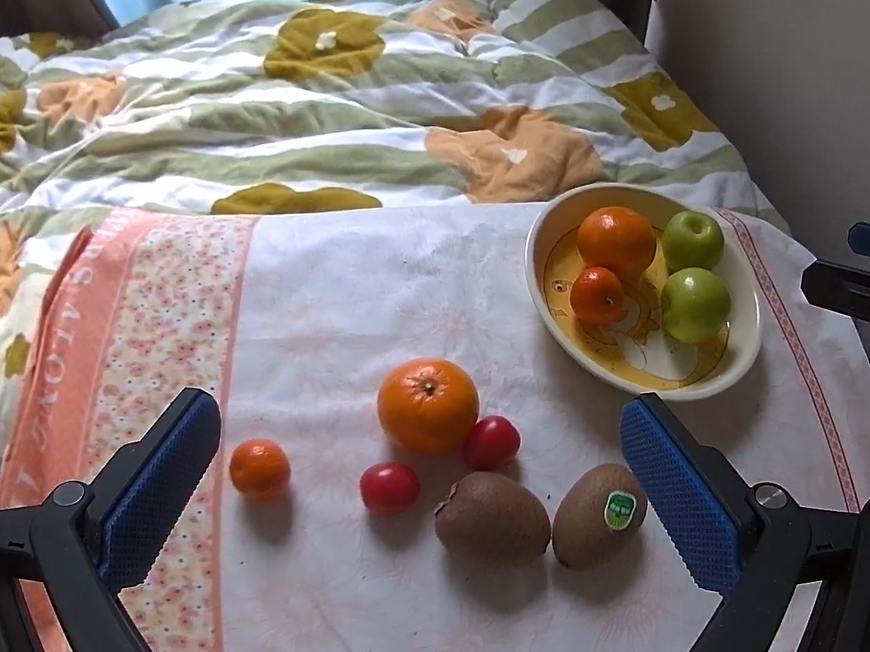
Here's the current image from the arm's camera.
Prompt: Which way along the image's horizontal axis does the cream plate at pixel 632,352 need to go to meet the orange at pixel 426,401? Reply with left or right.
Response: Left

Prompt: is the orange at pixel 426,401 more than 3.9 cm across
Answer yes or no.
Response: Yes

